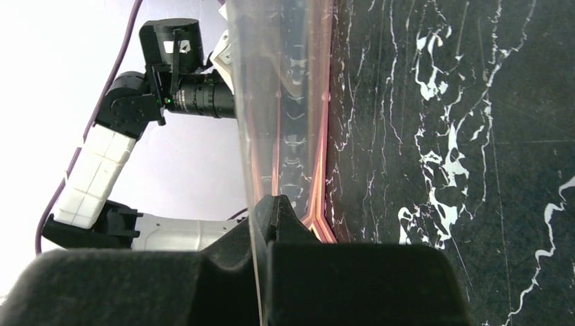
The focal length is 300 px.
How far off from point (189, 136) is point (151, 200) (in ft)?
0.758

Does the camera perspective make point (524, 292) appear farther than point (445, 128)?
No

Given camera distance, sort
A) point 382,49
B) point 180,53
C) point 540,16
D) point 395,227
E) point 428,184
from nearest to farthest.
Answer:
point 540,16, point 428,184, point 382,49, point 395,227, point 180,53

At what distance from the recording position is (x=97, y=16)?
632mm

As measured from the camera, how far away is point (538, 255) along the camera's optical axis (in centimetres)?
14.0

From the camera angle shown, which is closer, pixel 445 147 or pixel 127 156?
pixel 445 147

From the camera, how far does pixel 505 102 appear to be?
142 mm

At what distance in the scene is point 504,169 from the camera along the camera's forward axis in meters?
0.149

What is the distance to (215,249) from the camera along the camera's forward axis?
78 millimetres

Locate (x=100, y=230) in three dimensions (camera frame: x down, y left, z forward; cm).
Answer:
(10.8, 29.7, 47.1)

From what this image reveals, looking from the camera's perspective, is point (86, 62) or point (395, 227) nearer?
point (395, 227)

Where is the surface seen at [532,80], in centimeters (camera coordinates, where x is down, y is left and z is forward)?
(-3.5, -10.6, 12.8)

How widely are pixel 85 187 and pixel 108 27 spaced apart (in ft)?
1.355

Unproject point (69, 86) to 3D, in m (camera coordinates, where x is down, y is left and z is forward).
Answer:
(-0.175, 0.500, 0.678)

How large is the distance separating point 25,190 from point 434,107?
0.954 meters

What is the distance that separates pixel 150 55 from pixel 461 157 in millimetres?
354

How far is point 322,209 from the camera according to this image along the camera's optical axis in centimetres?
48.0

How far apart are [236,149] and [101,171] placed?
45.7cm

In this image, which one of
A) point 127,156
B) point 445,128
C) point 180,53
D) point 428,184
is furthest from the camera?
point 127,156

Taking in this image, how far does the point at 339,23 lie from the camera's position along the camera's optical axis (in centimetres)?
29.8

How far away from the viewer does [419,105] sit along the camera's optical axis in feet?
0.670

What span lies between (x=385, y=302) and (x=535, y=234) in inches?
6.07

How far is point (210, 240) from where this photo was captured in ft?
1.787
